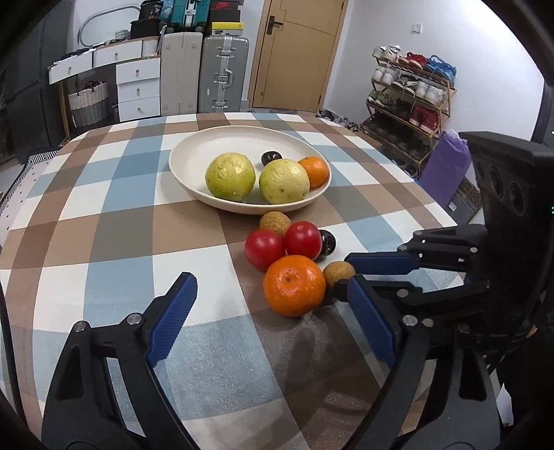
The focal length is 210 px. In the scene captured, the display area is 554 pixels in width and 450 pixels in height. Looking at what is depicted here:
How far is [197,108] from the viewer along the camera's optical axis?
1.43m

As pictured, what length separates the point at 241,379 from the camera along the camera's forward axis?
10.3 cm

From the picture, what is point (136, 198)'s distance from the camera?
0.653ft

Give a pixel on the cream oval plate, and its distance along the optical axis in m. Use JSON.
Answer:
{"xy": [194, 152], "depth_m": 0.262}

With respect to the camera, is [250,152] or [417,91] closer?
[250,152]

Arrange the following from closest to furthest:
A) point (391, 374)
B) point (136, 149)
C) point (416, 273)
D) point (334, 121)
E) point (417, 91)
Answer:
point (391, 374) → point (416, 273) → point (136, 149) → point (417, 91) → point (334, 121)

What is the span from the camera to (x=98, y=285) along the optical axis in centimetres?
12.2

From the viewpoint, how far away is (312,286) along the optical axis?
125 mm

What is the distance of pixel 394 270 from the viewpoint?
0.14m

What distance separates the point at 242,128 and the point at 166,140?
128 mm

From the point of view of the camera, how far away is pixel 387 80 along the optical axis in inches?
45.19

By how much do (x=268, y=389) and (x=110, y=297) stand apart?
0.427 feet

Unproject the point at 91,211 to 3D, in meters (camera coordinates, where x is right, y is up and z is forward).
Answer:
(-0.197, 0.007, 0.172)

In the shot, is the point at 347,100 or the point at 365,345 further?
the point at 347,100

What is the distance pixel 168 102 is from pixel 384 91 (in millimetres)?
1728

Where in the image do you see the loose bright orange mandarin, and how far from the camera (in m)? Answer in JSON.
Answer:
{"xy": [294, 285], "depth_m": 0.125}

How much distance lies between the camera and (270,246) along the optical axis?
0.15 metres

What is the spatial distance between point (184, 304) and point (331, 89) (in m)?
2.65

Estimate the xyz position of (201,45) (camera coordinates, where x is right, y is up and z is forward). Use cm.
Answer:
(-48.6, 119.2, 106.0)
